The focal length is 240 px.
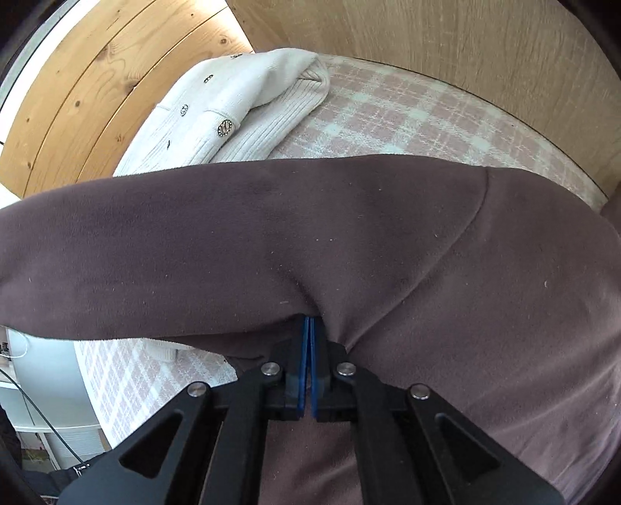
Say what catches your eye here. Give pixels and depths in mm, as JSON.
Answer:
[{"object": "brown garment", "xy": [311, 233], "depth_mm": 116}]

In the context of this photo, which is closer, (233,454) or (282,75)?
(233,454)

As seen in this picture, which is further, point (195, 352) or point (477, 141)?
point (195, 352)

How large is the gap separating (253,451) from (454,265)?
0.118 meters

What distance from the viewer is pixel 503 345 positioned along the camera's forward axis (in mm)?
88

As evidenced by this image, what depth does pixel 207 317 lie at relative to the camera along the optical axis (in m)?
0.103

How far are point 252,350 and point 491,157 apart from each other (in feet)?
0.606

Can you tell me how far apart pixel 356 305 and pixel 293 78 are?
16.3cm

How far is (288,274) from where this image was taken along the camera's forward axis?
0.114 metres

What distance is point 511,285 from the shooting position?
0.308 ft

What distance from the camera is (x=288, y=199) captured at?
0.118 metres

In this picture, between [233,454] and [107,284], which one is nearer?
[233,454]

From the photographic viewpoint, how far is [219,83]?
0.141 metres

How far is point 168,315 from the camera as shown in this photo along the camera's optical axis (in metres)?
0.097

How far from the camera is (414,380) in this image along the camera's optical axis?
10.1cm

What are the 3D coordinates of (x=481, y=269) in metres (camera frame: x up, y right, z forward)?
(-0.006, 0.090, 0.103)

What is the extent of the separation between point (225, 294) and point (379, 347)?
3.09 inches

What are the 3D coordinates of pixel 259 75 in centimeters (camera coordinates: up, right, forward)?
(12.7, -3.6, 12.9)
